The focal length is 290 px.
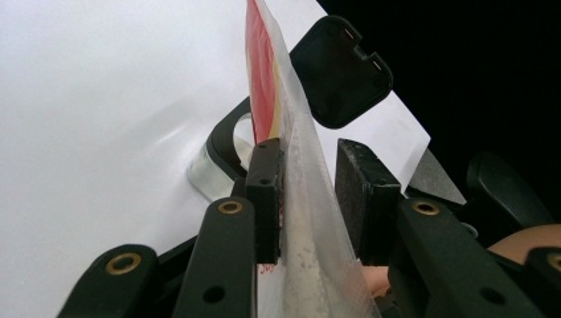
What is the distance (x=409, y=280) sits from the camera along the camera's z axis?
7.2cm

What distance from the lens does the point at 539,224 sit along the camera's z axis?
1.178ft

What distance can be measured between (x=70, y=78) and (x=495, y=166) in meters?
0.491

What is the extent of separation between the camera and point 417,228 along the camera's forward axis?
6.7 cm

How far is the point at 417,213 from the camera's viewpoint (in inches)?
2.85

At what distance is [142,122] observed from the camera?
0.261 meters

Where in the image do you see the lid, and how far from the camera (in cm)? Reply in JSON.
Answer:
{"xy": [338, 73], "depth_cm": 21.1}

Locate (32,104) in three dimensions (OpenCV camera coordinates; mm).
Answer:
(-195, -43, 224)

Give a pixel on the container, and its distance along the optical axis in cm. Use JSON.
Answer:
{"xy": [221, 142], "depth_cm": 20.3}

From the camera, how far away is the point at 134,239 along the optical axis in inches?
8.93

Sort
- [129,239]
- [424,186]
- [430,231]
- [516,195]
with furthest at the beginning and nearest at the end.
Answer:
[424,186]
[516,195]
[129,239]
[430,231]

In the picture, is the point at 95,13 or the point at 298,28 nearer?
the point at 95,13

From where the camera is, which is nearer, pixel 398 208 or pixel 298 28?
pixel 398 208

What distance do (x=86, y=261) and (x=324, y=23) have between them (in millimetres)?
240

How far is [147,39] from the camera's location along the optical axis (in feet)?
0.955

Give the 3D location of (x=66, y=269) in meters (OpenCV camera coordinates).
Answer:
(-0.150, 0.079, 0.201)

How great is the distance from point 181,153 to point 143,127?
4.0cm

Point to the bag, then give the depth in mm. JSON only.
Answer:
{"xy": [301, 164], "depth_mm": 93}

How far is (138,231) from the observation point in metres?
0.230

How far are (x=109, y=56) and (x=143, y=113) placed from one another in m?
0.063
